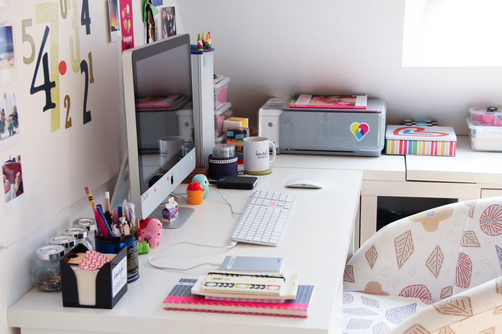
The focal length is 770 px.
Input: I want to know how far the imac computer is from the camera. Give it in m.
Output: 1.79 metres
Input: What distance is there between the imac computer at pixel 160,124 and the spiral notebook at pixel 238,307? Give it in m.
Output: 0.52 metres
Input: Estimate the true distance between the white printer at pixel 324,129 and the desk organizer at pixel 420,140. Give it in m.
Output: 0.30 metres
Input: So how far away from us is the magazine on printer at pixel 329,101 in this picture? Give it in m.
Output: 2.47 metres
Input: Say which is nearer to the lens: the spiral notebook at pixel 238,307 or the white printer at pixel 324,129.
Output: The spiral notebook
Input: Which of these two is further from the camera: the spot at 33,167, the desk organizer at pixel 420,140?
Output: The desk organizer at pixel 420,140
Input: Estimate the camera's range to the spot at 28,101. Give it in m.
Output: 1.58 metres
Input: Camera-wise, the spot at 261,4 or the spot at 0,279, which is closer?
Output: The spot at 0,279
